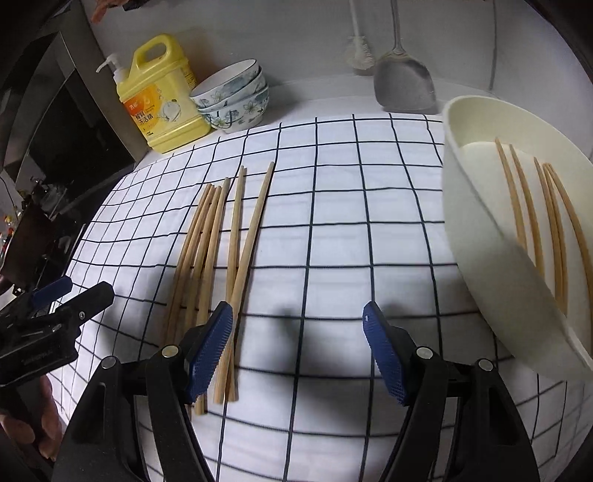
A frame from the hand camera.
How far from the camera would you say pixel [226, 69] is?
0.279 m.
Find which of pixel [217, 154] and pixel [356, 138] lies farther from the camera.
Pixel [217, 154].
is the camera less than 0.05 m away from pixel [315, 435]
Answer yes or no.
No.
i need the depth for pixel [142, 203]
0.280 m.
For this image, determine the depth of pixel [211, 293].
0.175 m.
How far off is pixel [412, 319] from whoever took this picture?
0.133 m.
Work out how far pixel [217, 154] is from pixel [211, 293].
0.202 m.
